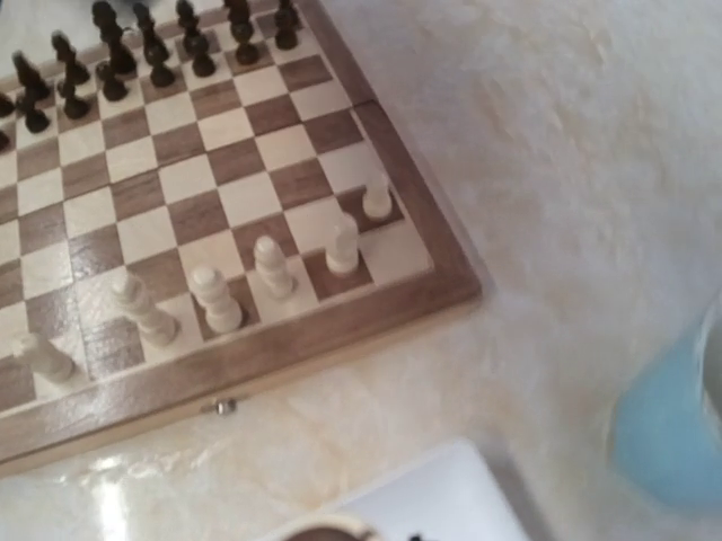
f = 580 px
hey which is further back, the point at x=254, y=51 or the point at x=89, y=286
Answer:
point at x=254, y=51
I want to know how far the point at x=222, y=306 is from the camera. Give it in cm. A rough figure will do. Just the number.
Answer:
26
Which is the far one, the point at x=75, y=507 or the point at x=476, y=63?
Answer:
point at x=476, y=63
Depth to the point at x=296, y=413, please. Give it in cm. A rough figure will do. Just the number.
Answer:
29
Work out how far the point at x=258, y=334 is from the camera's viewpoint. Give it in cm. A rough figure will do. Just the number.
Answer:
28
